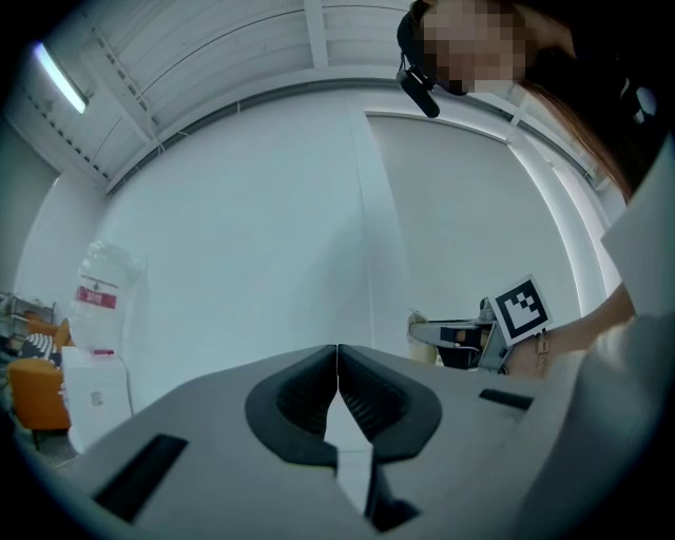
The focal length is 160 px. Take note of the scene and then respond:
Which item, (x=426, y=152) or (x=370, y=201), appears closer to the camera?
(x=370, y=201)

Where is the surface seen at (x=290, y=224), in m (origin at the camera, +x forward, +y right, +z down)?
(0.470, -0.145, -0.140)

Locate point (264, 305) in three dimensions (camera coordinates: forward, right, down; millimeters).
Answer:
(394, -194, 96)

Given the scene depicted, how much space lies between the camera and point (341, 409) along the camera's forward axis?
284 mm

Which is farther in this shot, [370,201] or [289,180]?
[289,180]

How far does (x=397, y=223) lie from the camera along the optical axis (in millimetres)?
439

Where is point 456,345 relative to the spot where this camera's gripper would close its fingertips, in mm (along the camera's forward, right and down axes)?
(76, 163, 57)

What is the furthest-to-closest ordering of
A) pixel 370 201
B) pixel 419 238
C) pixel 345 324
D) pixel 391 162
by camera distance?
1. pixel 391 162
2. pixel 419 238
3. pixel 370 201
4. pixel 345 324

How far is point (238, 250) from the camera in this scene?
1.503 feet

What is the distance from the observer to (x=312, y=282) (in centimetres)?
40.3

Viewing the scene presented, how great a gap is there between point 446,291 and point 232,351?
73.8 cm

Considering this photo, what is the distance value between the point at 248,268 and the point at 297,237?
174 mm

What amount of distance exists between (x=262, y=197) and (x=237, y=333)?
465 millimetres

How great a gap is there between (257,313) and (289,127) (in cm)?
98.7

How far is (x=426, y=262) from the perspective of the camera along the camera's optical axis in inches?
23.01

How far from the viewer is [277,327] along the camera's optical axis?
0.373m

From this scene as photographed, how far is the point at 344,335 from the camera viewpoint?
350 mm

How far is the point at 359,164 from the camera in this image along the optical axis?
1.766 feet

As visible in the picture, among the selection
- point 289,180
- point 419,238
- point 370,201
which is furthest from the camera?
point 419,238

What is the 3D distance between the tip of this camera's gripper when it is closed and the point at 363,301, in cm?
27.2

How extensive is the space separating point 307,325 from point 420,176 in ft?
3.031

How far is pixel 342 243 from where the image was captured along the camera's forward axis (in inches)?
17.06

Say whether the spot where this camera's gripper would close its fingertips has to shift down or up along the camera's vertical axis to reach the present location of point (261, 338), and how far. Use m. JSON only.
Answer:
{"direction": "down", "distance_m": 0.124}

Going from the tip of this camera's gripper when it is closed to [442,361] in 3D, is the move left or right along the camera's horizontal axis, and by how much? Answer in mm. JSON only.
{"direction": "right", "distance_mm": 158}

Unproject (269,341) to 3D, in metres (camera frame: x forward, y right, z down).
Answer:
(0.364, -0.172, 0.182)

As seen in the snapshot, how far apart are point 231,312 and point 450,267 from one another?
792 millimetres
